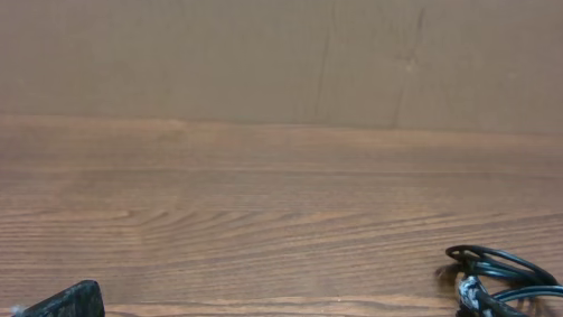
Operator: What's the z-distance of the spot at pixel (36,17) from the camera? Round it.
Robot: 20 inches
Operator: Identify the one closer to the camera: the spot at pixel (204,175) or the spot at pixel (387,261).
Robot: the spot at pixel (387,261)
Operator: How far from the spot at pixel (419,103) is the spot at pixel (204,175)? Round it.
Robot: 16 inches
Operator: distance from the spot at pixel (133,150) to the spot at pixel (190,251)? Round it.
Robot: 9 inches
Operator: camera to the spot at pixel (133,150) distance pls
Round it.
Robot: 20 inches
